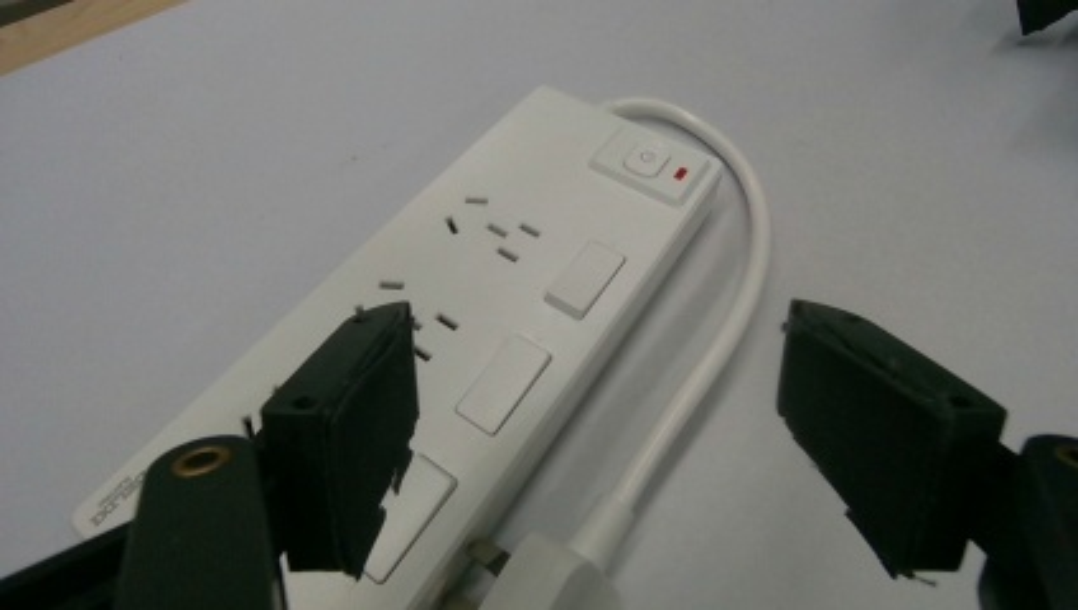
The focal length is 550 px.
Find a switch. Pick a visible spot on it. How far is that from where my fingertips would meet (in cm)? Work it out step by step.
Where the fingertips would meet: pixel (586, 342), depth ≈ 11.4 cm
Switch: pixel (509, 374), depth ≈ 15.9 cm
Ahead = object depth − fingertip depth = 15.9 − 11.4 = 4.5 cm
Right of the fingertips ≈ -1.8 cm
Down from the fingertips ≈ 1.2 cm
Distance = √(ahead² + right² + down²) = √(4.5² + (-1.8)² + 1.2²) = 5.0 cm
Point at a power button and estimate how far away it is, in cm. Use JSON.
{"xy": [644, 161], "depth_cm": 20.3}
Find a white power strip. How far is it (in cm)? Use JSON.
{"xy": [530, 250], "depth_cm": 18.3}
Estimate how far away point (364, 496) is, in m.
0.076
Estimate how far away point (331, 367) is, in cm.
7.7
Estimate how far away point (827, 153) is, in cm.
24.4
